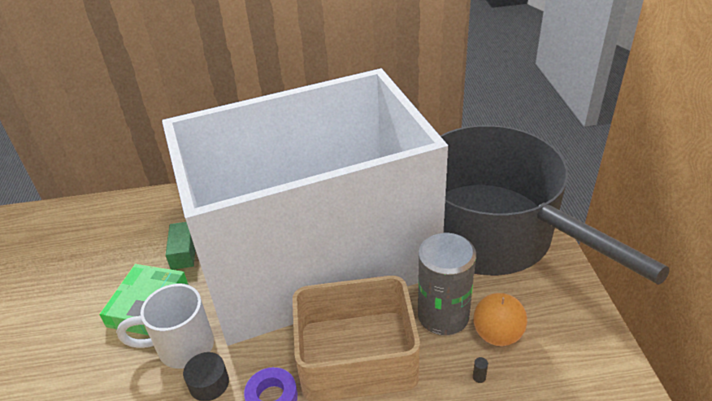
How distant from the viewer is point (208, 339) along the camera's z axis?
748 millimetres

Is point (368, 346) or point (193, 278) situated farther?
point (193, 278)

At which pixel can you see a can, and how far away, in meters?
[445, 283], 0.687 meters

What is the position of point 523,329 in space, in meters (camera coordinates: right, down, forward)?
(0.198, 0.153, 0.713)

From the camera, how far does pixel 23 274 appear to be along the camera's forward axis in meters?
0.878

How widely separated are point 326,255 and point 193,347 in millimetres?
195

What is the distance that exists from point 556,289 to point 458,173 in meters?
0.242

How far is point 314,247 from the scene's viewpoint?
0.711 m

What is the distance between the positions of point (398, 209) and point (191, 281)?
32.7 cm

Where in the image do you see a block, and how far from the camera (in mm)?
[180,246], 858 mm

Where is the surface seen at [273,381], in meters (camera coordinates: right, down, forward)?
(-0.097, 0.212, 0.707)

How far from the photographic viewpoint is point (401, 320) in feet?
2.536

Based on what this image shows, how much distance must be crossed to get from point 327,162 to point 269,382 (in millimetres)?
329

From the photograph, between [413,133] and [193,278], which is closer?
[413,133]

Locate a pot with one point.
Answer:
(518,185)

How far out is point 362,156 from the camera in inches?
35.49

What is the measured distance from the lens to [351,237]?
724 mm

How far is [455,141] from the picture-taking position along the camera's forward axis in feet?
2.969

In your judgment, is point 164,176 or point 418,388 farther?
point 164,176

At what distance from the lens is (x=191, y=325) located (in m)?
0.706

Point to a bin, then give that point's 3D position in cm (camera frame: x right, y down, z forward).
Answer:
[353, 334], at (-0.4, 17.0, 76.1)
